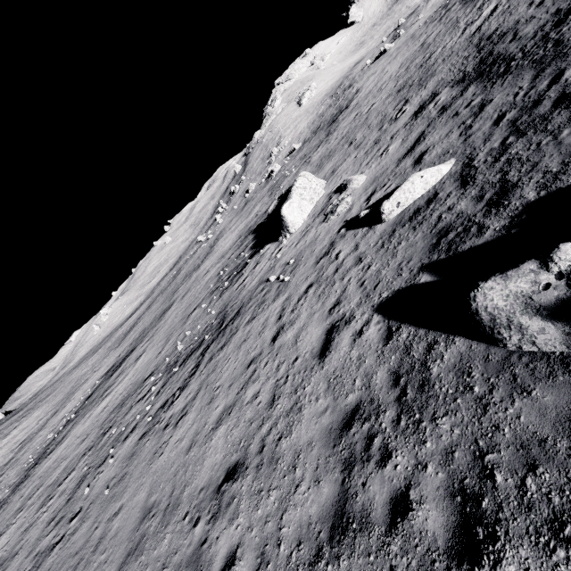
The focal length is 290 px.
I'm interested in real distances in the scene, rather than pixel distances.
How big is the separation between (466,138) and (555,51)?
13.9ft

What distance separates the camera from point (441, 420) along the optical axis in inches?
193

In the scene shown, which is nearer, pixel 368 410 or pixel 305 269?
pixel 368 410

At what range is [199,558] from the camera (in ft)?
21.9

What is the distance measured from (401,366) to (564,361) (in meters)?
2.68

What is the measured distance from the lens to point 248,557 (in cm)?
581

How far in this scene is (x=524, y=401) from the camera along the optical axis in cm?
420

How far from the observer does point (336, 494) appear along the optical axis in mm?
5387

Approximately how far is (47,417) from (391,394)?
180ft

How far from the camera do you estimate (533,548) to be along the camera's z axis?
10.6 feet

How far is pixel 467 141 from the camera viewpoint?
427 inches

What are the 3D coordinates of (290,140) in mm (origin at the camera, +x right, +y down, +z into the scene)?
(1174, -34690, 68312)

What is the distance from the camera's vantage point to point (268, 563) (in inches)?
213

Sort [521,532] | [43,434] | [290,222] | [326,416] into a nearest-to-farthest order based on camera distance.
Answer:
[521,532] < [326,416] < [290,222] < [43,434]

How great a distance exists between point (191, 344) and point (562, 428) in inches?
713

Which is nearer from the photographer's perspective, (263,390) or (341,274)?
(263,390)

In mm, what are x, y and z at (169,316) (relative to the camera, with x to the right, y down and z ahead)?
(-13203, 3490, 32375)

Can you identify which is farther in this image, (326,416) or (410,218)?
(410,218)

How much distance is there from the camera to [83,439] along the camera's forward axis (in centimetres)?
2142

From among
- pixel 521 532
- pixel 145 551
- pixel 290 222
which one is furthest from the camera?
pixel 290 222

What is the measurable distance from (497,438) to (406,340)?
2.71 metres

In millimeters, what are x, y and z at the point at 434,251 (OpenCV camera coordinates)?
(4212, -968, 8047)

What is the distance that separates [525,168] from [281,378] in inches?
358
